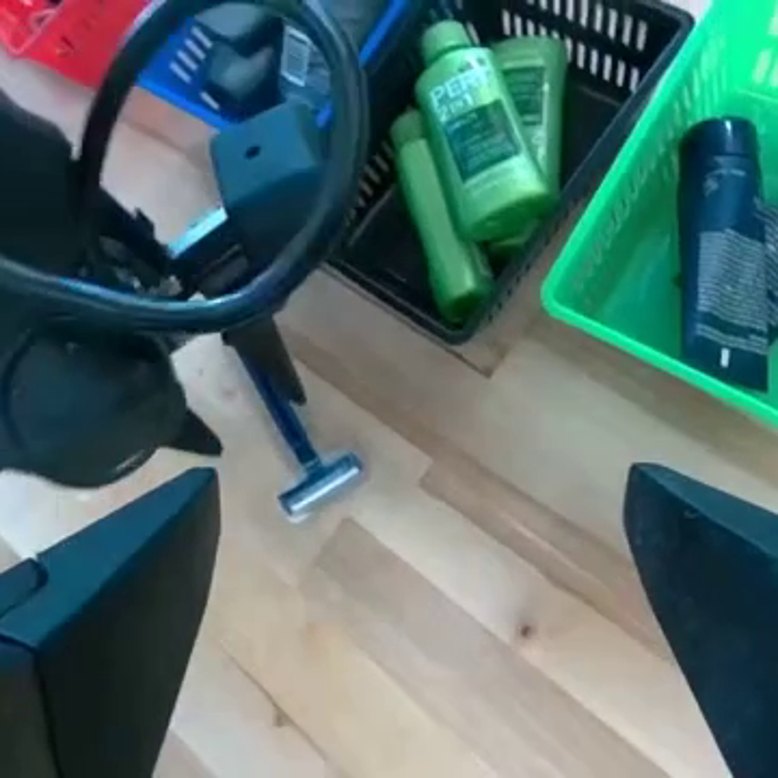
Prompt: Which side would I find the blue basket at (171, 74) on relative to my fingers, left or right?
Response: left

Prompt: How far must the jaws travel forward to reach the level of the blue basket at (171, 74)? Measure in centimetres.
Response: 29.2

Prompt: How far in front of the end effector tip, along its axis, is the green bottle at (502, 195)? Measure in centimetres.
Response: 18.4

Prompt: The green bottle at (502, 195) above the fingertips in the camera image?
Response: yes

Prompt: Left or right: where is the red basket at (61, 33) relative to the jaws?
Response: left

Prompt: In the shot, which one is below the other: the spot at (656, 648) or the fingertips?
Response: the spot at (656, 648)

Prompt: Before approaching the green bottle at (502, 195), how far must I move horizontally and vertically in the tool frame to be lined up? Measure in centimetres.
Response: right 3.9 / up 2.9

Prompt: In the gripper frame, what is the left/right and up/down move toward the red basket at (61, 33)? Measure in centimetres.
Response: left 18.4 / up 10.3

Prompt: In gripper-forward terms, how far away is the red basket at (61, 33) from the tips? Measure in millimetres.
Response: 337

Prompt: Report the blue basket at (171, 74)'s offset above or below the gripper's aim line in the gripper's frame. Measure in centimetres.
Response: up 7.9

